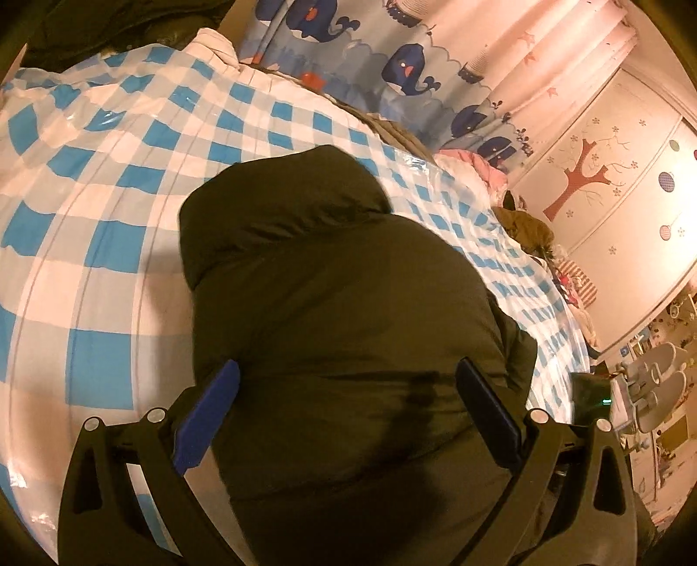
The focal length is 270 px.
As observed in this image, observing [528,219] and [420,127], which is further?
[528,219]

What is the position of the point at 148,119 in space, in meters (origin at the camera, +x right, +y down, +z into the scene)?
(-0.311, -0.258, 0.275)

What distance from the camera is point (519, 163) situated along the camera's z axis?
1316mm

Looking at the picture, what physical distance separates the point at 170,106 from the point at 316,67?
2.173 feet

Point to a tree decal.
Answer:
(584, 173)

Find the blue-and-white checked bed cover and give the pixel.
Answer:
[100, 244]

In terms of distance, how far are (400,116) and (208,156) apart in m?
0.89

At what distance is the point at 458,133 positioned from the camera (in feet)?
3.55

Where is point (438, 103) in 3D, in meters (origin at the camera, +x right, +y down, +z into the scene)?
(0.394, -0.772, 0.912)

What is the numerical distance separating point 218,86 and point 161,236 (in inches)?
16.35

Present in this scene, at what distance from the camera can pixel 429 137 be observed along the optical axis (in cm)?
104.7

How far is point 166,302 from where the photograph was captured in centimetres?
20.1

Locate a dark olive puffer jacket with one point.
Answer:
(331,304)

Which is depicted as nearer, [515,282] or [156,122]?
[156,122]

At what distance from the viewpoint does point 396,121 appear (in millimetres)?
922

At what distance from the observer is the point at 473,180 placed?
45.78 inches

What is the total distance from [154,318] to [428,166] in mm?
852

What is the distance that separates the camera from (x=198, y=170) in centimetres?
31.8

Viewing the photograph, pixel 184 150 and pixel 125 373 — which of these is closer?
pixel 125 373

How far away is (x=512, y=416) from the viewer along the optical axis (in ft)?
0.22
